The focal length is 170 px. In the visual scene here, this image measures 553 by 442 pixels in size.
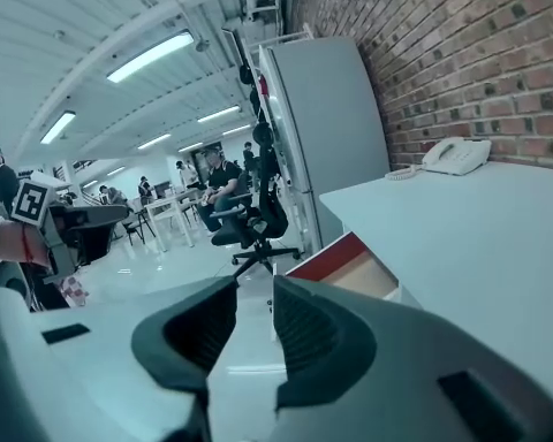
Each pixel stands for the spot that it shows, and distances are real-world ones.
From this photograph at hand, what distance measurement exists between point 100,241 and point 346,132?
1.02m

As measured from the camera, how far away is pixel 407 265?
0.639ft

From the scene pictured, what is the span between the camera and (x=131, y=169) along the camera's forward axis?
3170 millimetres

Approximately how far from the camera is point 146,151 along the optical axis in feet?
10.26

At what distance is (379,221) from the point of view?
31.2 cm

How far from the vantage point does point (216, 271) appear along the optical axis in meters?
1.62

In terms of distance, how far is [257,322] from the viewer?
3.261 feet

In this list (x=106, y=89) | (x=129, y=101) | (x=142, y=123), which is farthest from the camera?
(x=142, y=123)

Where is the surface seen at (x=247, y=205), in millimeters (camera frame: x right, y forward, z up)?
(-277, 1626, 144)

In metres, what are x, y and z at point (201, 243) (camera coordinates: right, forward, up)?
(-1.075, 2.376, -0.346)

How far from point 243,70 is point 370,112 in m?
1.07

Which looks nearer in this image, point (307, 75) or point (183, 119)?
point (307, 75)

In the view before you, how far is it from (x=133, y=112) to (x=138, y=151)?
3.030ft

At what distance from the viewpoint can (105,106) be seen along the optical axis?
5.999ft

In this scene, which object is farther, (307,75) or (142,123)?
(142,123)

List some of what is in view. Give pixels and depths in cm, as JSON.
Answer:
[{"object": "drawer", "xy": [355, 260], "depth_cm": 58.8}]

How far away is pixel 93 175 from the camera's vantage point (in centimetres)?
305.9

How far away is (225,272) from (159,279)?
0.80m
